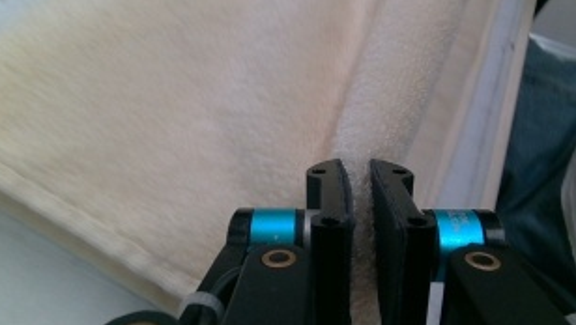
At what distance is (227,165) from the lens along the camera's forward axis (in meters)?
0.165

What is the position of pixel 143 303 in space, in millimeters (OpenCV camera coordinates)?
(-41, 40, 117)

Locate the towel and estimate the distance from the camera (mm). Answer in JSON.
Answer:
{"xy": [154, 92], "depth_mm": 184}

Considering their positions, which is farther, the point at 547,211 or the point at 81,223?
the point at 547,211

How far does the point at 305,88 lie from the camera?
0.627ft

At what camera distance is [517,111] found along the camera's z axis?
0.313 m

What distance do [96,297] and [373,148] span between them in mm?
104

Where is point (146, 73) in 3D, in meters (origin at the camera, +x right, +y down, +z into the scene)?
(-0.064, -0.040, 0.190)

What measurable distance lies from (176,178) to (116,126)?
0.122 feet

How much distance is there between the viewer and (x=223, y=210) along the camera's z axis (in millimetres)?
149

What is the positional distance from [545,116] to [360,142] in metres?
0.249

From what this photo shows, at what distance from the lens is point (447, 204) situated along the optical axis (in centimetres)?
15.8

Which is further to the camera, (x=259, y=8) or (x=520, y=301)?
(x=259, y=8)

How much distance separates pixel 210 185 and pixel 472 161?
111 millimetres

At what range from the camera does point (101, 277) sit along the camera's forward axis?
0.131m

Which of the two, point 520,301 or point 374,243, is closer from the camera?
point 520,301

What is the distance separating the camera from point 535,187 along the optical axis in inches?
11.44

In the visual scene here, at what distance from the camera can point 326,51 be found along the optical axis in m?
0.206
